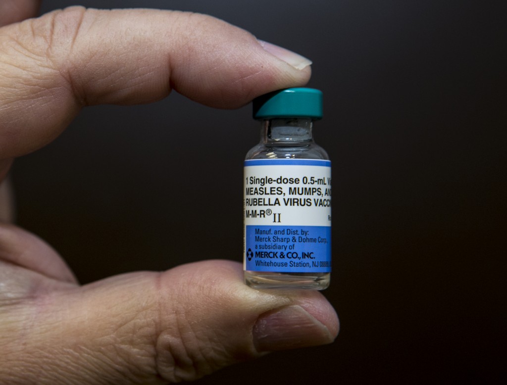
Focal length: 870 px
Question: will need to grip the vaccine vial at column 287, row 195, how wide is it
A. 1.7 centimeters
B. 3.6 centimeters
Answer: A. 1.7 centimeters

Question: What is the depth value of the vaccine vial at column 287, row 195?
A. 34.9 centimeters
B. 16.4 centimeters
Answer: B. 16.4 centimeters

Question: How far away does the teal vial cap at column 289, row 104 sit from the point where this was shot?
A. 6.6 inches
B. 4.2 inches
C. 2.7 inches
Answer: A. 6.6 inches

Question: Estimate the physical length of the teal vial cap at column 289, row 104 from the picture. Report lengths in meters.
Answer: 0.013 meters.

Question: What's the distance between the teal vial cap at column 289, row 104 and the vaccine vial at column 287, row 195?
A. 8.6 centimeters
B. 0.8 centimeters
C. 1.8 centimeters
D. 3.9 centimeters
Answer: C. 1.8 centimeters

